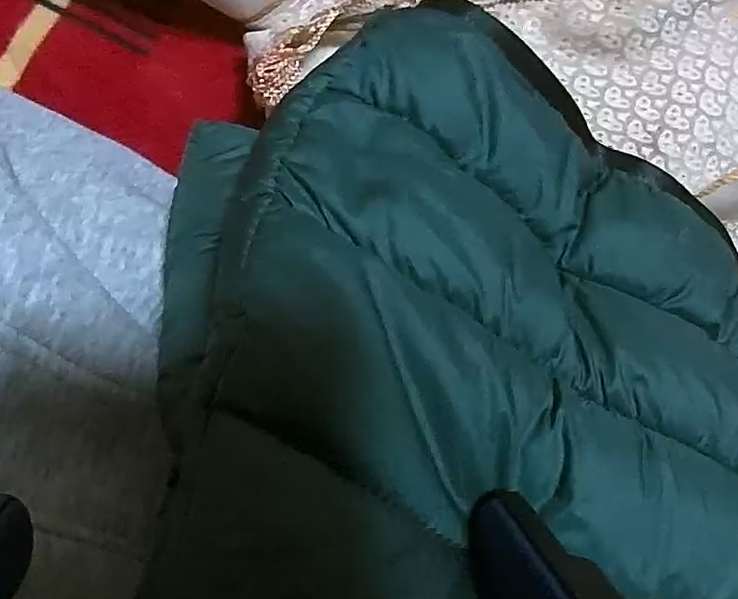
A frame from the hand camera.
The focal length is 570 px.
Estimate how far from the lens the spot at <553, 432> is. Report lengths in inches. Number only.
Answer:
4.4
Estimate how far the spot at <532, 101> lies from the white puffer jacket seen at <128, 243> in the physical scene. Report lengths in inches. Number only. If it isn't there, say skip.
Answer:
skip
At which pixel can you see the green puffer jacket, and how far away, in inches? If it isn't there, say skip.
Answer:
<458, 365>, 4.2 inches
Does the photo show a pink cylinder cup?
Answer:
No
